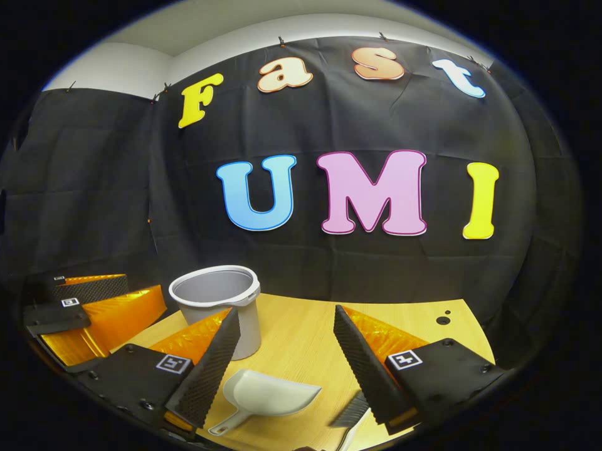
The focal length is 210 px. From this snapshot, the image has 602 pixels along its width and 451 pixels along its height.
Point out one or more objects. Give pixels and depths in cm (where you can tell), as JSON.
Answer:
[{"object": "yellow wooden desktop", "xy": [310, 351], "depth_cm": 44.1}, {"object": "black-bristled broom", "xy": [350, 414]}, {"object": "white plastic dustpan", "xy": [268, 393]}, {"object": "grey round bin", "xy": [219, 300]}]

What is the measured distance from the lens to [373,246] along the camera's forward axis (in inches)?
26.58

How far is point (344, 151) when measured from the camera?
2.056 feet

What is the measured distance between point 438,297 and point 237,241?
2.978 ft

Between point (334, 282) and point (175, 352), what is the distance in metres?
0.728

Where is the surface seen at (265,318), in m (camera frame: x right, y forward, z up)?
(-0.117, 0.624, -0.369)

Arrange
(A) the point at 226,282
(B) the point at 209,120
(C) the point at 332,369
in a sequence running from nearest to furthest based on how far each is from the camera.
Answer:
(C) the point at 332,369 → (A) the point at 226,282 → (B) the point at 209,120

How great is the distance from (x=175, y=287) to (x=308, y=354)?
392 mm

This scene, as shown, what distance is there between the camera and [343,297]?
0.753 m

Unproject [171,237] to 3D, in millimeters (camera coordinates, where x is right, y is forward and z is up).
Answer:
(-686, 907, -71)

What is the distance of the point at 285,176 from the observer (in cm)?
71.0

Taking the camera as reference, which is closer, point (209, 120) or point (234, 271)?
point (234, 271)

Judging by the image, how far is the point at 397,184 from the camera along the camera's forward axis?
600mm

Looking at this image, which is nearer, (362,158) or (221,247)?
(362,158)

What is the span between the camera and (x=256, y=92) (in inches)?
25.56

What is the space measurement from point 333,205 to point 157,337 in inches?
31.02

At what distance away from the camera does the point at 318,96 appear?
0.595 m

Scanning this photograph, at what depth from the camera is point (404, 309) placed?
24.76 inches
